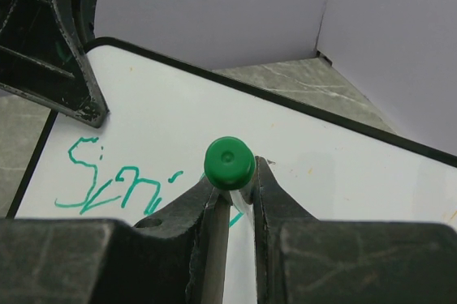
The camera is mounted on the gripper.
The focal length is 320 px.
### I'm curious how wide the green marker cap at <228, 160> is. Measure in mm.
Roughly 15 mm

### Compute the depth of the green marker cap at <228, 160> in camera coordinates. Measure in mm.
Roughly 96 mm

